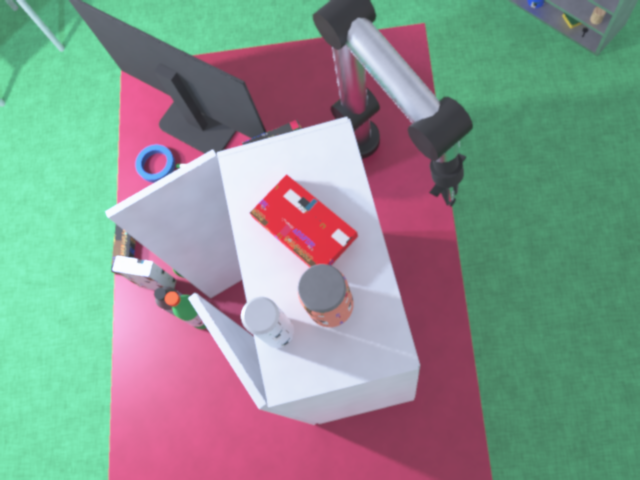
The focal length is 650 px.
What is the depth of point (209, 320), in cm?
103.4
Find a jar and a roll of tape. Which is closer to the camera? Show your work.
Jar: pixel (325, 295), depth ≈ 90.2 cm
Roll of tape: pixel (146, 155), depth ≈ 184.0 cm
Compare the depths: 90.2 < 184.0
Answer: jar
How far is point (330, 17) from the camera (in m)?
1.219
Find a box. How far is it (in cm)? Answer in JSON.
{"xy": [143, 273], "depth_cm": 155.9}
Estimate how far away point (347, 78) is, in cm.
142.0
